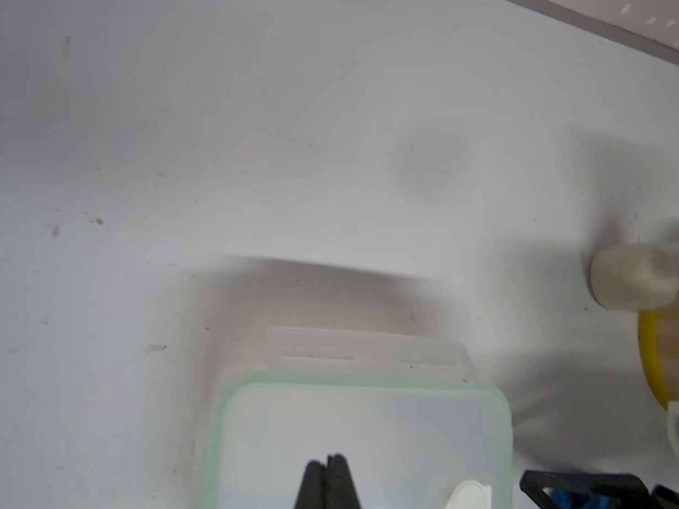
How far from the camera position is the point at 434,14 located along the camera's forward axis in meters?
0.374

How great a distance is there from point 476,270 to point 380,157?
5.14 inches

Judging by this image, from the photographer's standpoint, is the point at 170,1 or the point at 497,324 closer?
the point at 170,1

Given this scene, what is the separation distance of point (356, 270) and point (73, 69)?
24.2 centimetres

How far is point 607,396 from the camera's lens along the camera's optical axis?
389 millimetres

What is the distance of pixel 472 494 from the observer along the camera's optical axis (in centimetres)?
22.9

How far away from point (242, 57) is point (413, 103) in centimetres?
15.5

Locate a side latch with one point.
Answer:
[366, 354]

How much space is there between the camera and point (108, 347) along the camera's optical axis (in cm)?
23.2

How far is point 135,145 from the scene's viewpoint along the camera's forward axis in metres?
0.255

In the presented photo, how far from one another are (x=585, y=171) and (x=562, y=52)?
0.422ft

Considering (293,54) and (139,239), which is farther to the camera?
(293,54)

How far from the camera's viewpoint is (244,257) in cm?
27.2

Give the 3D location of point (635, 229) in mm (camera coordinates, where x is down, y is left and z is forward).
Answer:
(-26, -331, 439)

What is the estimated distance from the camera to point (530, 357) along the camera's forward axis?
1.178ft

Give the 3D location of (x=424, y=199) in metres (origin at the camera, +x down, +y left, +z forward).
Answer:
(-0.045, -0.075, 0.339)

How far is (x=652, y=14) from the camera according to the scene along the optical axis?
506mm

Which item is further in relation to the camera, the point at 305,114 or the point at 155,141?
the point at 305,114
